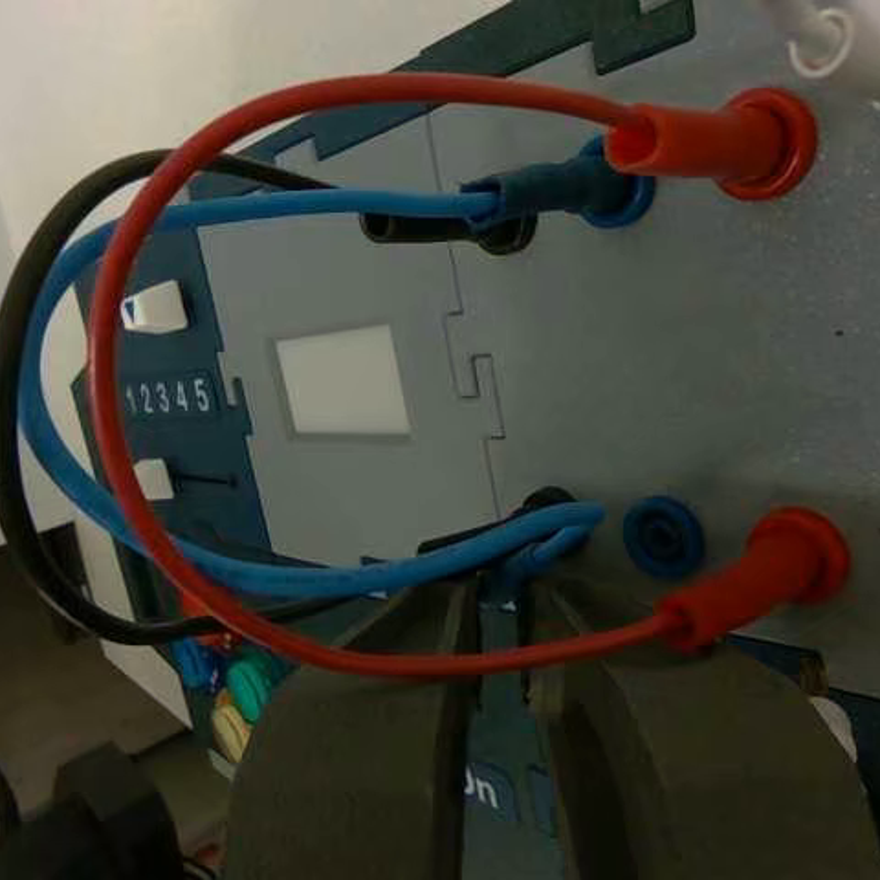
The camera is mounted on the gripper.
Q: Quick check: the empty blue socket wider than 0.032 m? Return a boolean.
A: false
Q: The grey socket panel seen at (x=858, y=338) is how far from the empty blue socket seen at (x=664, y=536)? Give it in meters. Leave out the unit.
A: 0.043
Q: How far off is the grey socket panel from whoever took this picture? Give it in meters. Leave out the unit.
A: 0.099
